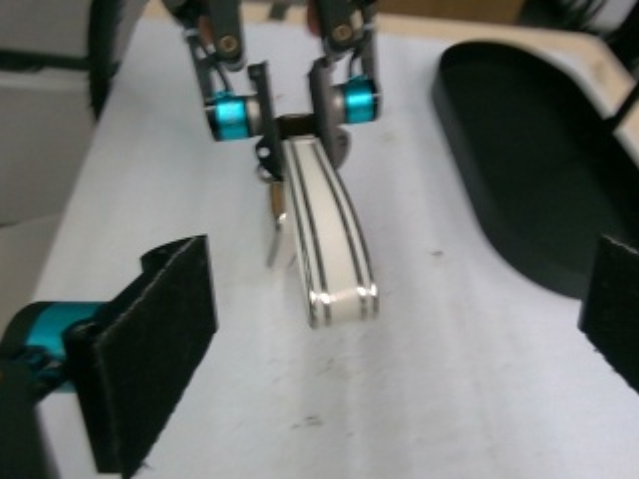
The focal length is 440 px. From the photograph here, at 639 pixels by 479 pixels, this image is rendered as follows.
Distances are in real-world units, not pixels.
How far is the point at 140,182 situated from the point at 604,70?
1.987 ft

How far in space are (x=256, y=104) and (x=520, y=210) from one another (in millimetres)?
278

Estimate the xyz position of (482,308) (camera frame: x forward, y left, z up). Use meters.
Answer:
(0.297, -0.114, -0.048)

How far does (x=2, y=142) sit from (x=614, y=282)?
56.46 inches

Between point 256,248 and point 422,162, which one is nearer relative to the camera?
point 256,248

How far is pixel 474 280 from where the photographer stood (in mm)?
311

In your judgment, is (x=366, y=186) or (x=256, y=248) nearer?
(x=256, y=248)

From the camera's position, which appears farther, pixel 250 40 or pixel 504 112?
pixel 250 40

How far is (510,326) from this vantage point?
0.952ft

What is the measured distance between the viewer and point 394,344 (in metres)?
0.274

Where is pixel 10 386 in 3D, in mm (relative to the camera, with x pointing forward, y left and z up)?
(61, 41, -20)

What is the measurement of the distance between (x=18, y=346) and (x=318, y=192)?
0.095 metres

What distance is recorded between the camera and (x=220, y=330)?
0.268m

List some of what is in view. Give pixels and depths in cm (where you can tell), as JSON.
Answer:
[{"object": "black tray", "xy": [546, 180], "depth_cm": 38.7}, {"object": "striped handle", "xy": [332, 244]}]

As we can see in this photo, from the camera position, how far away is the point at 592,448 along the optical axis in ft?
0.802

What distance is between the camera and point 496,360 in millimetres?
273

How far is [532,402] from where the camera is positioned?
0.258m

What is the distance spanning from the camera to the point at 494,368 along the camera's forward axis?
0.270 metres
